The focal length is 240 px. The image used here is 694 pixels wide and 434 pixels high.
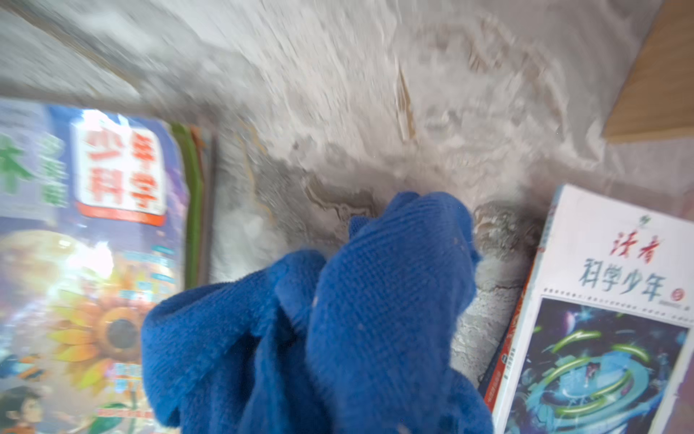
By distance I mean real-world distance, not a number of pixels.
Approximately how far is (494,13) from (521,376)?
0.274 metres

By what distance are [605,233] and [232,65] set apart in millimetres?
310

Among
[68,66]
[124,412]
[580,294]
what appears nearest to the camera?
[68,66]

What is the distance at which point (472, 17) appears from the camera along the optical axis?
19.0 centimetres

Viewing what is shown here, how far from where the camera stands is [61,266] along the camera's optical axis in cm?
15.4

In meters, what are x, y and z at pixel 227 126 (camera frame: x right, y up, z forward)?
(-0.080, 0.055, 0.164)

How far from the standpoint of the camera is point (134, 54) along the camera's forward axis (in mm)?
149

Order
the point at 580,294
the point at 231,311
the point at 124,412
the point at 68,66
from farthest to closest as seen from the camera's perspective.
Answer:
the point at 580,294, the point at 124,412, the point at 68,66, the point at 231,311

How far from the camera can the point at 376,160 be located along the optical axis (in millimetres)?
188

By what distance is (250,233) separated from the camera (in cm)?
17.6

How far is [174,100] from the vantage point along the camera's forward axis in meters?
0.156

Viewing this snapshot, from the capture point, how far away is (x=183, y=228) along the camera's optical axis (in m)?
0.165

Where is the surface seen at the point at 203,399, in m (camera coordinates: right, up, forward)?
(-0.043, -0.052, 0.072)

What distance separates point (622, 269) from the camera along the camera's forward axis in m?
0.207

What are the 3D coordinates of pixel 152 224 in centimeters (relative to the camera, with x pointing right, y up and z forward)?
(-12.9, -0.6, 16.1)

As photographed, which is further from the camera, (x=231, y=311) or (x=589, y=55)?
(x=589, y=55)

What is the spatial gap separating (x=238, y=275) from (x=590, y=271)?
0.282m

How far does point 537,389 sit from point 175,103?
34.4 cm

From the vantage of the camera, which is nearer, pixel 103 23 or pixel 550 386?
pixel 103 23

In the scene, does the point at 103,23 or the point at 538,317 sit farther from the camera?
the point at 538,317

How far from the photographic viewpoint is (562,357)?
0.206 metres

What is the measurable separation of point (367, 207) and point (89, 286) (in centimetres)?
19.3

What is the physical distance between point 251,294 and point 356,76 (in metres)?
0.158
